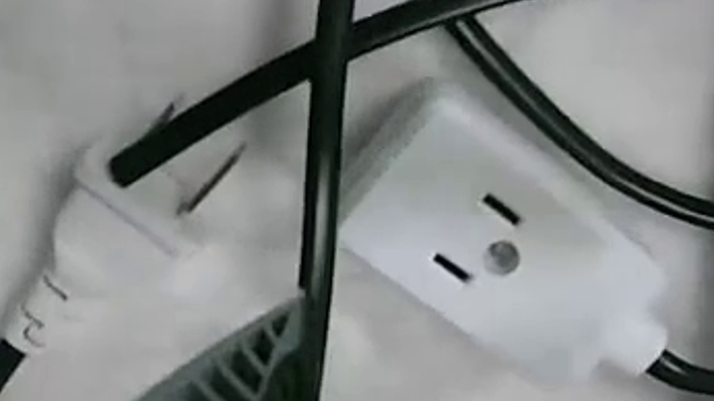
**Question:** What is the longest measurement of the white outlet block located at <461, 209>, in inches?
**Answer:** 2.4 inches

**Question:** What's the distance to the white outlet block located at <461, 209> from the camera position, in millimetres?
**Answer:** 145 millimetres

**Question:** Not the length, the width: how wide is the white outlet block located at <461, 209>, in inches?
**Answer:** 1.2 inches

